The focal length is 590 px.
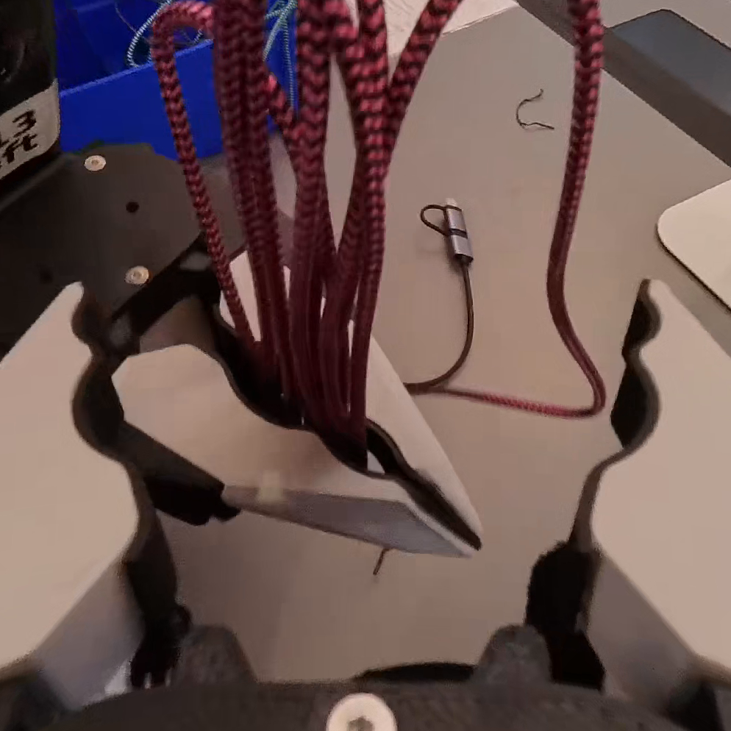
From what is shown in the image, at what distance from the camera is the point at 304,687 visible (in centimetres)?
5.5

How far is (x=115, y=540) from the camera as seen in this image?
7.1 centimetres

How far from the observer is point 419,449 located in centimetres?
15.4

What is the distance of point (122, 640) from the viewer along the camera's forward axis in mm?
70

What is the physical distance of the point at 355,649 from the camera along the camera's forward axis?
0.31 meters

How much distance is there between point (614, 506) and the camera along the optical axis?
0.07 m

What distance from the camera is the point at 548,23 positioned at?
564 mm

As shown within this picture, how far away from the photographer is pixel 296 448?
149 mm

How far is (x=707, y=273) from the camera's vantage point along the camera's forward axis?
15.94 inches
